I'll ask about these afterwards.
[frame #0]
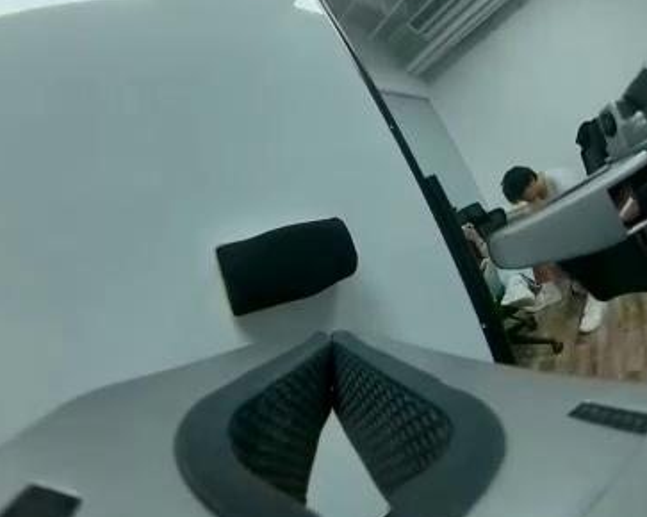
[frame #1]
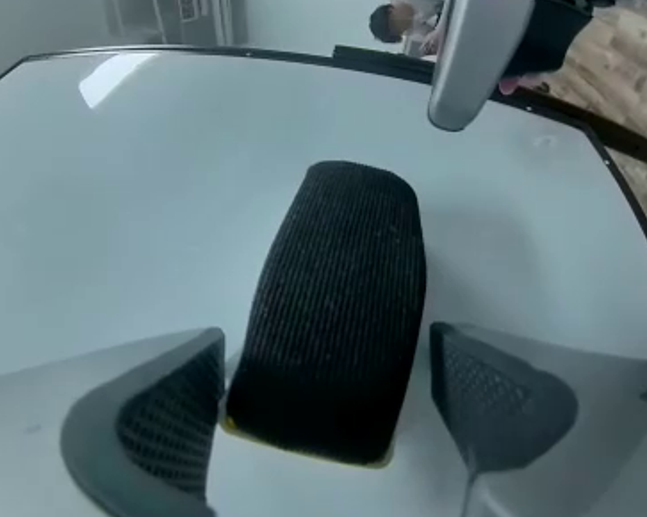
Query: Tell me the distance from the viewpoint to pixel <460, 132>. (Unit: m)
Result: 0.19 meters from the camera.
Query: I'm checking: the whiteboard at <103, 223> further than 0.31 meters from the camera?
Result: no
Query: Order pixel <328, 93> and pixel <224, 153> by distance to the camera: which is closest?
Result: Pixel <224, 153> is closer to the camera.
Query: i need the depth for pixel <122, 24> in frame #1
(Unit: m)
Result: 1.64 meters or so.
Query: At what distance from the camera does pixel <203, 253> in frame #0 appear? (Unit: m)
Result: 0.20 meters or so.
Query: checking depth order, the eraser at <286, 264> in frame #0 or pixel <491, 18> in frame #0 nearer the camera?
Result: The nearer one is the eraser at <286, 264> in frame #0.
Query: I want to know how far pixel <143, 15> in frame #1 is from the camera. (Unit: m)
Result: 1.80 meters, roughly.
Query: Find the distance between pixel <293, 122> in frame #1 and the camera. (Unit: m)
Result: About 0.18 meters.
